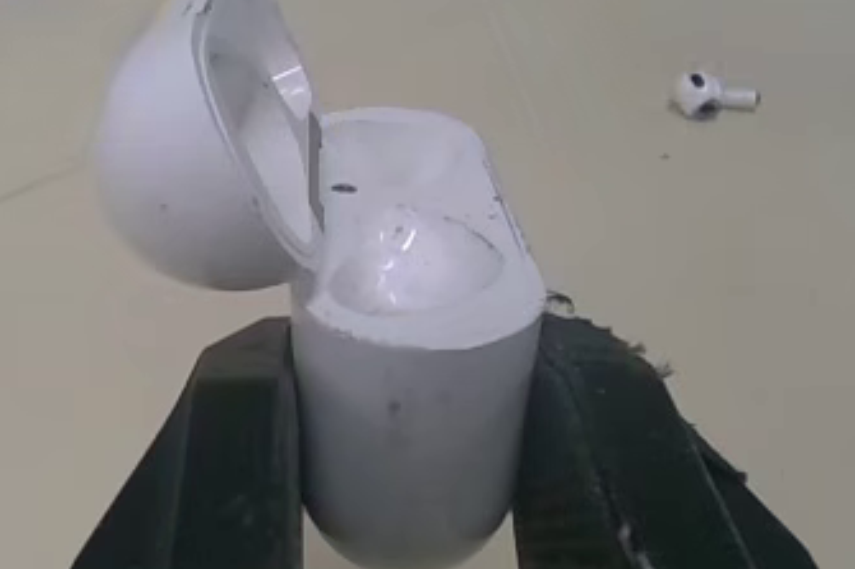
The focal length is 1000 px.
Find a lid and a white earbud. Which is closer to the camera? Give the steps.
Lid: at (208, 131), depth: about 7.6 cm
White earbud: at (703, 98), depth: about 34.5 cm
Comparison: 7.6 < 34.5
Closer: lid
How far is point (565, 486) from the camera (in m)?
0.072
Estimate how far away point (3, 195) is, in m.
0.292
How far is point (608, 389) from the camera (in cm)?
7.6
